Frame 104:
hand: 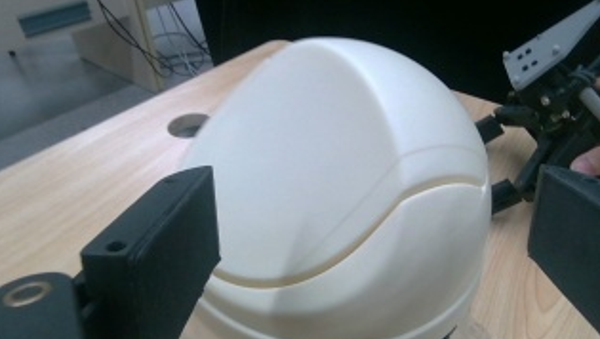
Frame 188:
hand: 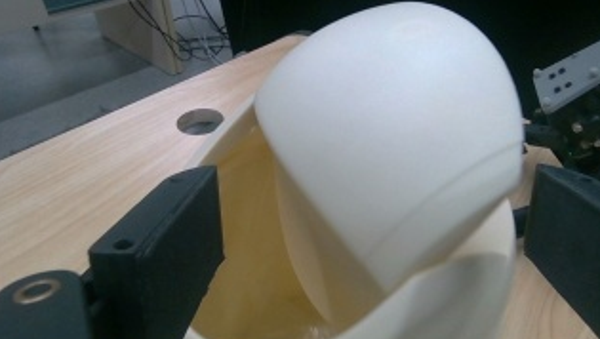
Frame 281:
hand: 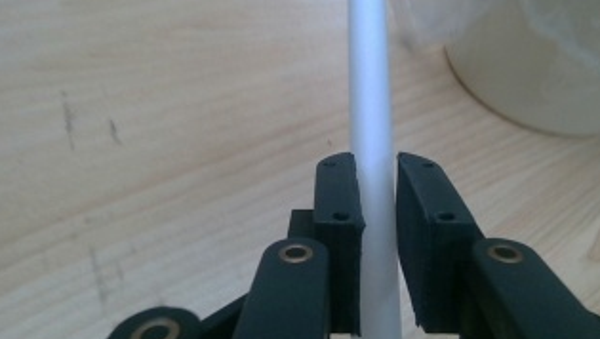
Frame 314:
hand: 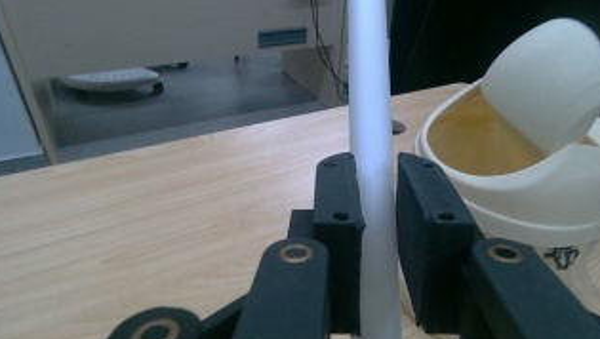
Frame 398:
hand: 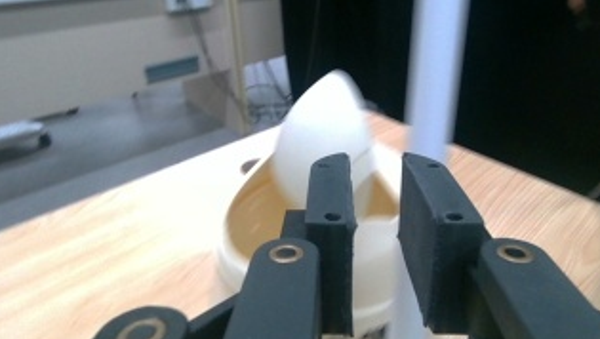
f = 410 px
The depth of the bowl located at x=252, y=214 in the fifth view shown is 11 in.
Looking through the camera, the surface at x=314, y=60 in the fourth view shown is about 78 in away.
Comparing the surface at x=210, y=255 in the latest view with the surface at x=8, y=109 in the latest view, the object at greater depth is the surface at x=8, y=109 in the latest view.
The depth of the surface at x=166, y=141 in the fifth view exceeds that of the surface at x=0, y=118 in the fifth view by 22 in.
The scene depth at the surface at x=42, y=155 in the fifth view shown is 73 in.
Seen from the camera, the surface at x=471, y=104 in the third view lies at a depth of 10 in.
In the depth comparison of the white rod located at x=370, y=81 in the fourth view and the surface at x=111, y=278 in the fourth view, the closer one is the white rod located at x=370, y=81 in the fourth view.
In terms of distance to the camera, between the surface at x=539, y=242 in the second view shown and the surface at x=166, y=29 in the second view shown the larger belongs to the surface at x=166, y=29 in the second view shown.
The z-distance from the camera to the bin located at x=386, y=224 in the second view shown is 4 in.
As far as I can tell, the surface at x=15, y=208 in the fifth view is 61 in from the camera.
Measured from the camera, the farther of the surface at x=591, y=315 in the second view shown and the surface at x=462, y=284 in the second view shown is the surface at x=462, y=284 in the second view shown.
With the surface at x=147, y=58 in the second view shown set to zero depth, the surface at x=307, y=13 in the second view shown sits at -12 in.
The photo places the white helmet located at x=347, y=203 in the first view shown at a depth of 5 in.
